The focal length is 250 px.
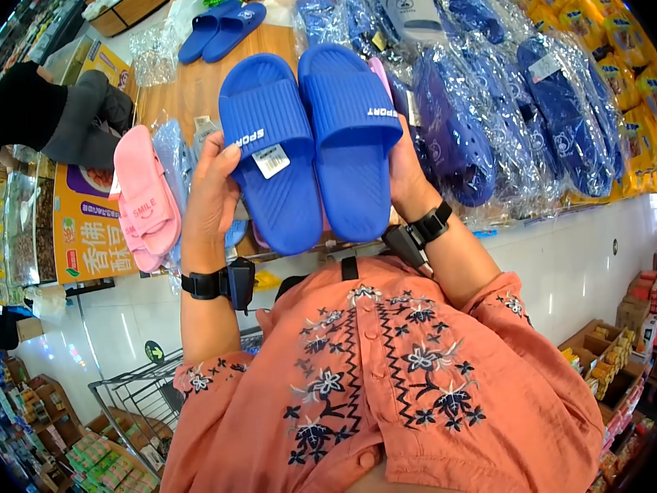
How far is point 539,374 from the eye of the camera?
0.426 ft

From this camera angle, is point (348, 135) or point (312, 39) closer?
point (348, 135)

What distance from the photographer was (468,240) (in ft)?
1.044

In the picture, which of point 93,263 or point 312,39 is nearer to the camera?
point 312,39

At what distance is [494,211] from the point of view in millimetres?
436

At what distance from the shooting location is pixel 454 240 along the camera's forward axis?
0.320 metres

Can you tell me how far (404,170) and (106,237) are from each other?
4.886ft

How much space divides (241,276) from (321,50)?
317 millimetres

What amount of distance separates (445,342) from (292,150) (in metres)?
0.278

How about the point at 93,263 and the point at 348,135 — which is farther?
the point at 93,263

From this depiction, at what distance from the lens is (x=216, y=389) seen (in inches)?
9.57

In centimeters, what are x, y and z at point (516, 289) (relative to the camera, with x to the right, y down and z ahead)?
(27.7, 6.4, 29.3)

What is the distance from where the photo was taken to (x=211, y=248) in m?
0.298

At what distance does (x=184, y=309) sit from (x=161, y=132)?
0.382 metres

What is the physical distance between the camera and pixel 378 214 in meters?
0.332

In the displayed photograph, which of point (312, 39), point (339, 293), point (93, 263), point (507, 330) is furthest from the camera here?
point (93, 263)

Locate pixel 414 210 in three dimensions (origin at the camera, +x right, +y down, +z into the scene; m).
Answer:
(0.119, -0.049, 0.333)

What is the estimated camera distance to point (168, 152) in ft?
1.344

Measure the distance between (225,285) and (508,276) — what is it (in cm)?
39.6

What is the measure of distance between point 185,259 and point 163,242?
0.614ft

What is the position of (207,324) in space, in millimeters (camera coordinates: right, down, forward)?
(-163, 106, 302)

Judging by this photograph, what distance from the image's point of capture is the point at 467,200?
351 mm

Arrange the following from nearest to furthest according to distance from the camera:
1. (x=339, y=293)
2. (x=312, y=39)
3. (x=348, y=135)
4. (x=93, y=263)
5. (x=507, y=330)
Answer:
1. (x=507, y=330)
2. (x=348, y=135)
3. (x=339, y=293)
4. (x=312, y=39)
5. (x=93, y=263)
